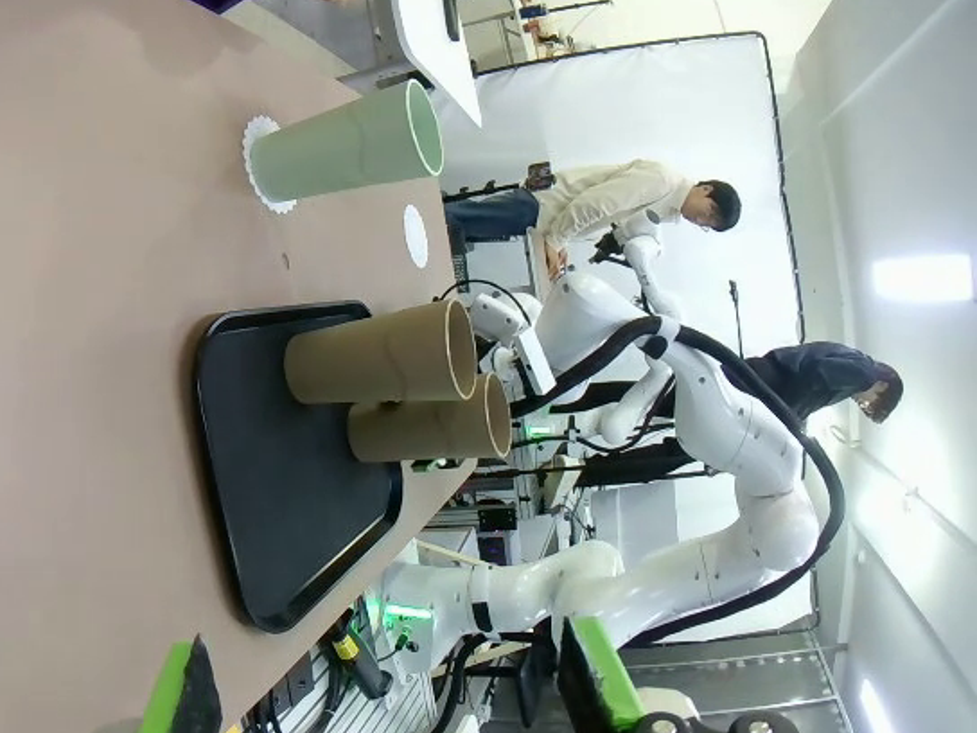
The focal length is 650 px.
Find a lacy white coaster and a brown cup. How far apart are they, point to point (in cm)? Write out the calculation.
Lacy white coaster: pixel (261, 124), depth ≈ 56.8 cm
Brown cup: pixel (412, 354), depth ≈ 51.9 cm
Difference across the image ≈ 26.8 cm
Depth difference = 56.8 - 51.9 = 4.9 cm
Straight-line distance = √(difference across the image² + depth difference²) = √(26.8² + 4.9²) = 27.2 cm
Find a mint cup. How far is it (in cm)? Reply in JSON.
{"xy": [385, 137], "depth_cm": 49.7}
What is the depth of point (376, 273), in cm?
80.0
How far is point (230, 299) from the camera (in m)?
0.514
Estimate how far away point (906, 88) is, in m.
2.112
